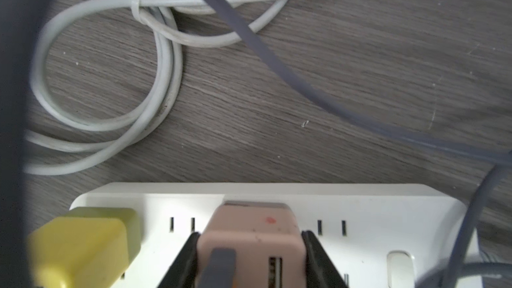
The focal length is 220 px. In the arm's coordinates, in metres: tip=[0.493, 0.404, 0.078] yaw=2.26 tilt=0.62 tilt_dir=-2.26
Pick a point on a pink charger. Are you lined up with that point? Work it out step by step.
Pink charger: at (249, 235)
Where the gripper would land if lowered vertically: (254, 242)
Offset right in the image ≈ 0.000 m
Offset up in the image ≈ 0.009 m
Image right, in the arm's axes = (cos(yaw), sin(yaw)) = (cos(2.26), sin(2.26)) = (-0.636, 0.772)
Image up, in the arm's axes = (-sin(yaw), cos(yaw)) = (-0.772, -0.636)
Move = offset right × image right + offset up × image up = 0.000 × (-0.636, 0.772) + 0.009 × (-0.772, -0.636) = (-0.007, -0.006) m
New position = tip + move = (0.493, 0.404) + (-0.007, -0.006) = (0.486, 0.398) m
Length of the move = √((-0.007)² + (-0.006)²) = 0.009 m
Lined up (within 0.02 m)? 0.009 < 0.02, so yes
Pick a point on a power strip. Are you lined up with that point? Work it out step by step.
Power strip: at (376, 210)
Where the gripper would land if lowered vertically: (254, 242)
Offset right in the image ≈ 0.060 m
Offset up in the image ≈ 0.008 m
Image right, in the arm's axes = (cos(yaw), sin(yaw)) = (cos(2.26), sin(2.26)) = (-0.636, 0.772)
Image up, in the arm's axes = (-sin(yaw), cos(yaw)) = (-0.772, -0.636)
Move = offset right × image right + offset up × image up = 0.060 × (-0.636, 0.772) + 0.008 × (-0.772, -0.636) = (-0.044, 0.041) m
New position = tip + move = (0.493, 0.404) + (-0.044, 0.041) = (0.449, 0.445) m
Length of the move = √((-0.044)² + 0.041²) = 0.060 m
Lined up (within 0.02 m)? 0.060 ≥ 0.02, so no
